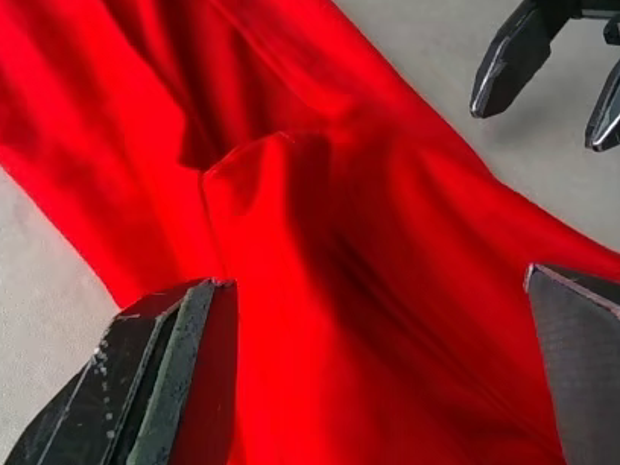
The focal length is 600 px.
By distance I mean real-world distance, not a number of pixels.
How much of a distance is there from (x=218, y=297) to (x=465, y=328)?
16.3 centimetres

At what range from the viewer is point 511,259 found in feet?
0.81

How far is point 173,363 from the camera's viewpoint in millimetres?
69

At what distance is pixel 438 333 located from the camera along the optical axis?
0.740 feet

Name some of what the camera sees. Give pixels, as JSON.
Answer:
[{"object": "shirt", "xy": [335, 280]}]

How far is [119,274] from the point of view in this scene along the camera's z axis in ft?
0.66

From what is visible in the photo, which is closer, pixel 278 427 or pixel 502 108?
pixel 278 427

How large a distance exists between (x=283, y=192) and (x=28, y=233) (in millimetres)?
93

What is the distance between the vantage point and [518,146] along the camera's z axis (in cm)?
31.8

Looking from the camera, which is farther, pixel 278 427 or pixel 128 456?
pixel 278 427

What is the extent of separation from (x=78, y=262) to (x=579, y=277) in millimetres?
172

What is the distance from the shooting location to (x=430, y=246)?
24.3 centimetres

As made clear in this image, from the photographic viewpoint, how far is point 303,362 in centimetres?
17.3

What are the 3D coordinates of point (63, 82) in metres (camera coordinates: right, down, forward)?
(-0.095, -0.057, 0.232)

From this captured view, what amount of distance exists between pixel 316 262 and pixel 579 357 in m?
0.12

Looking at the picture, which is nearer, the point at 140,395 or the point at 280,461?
the point at 140,395

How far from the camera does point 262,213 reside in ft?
0.63

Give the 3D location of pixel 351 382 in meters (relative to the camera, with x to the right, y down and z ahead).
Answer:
(0.012, 0.043, 0.171)
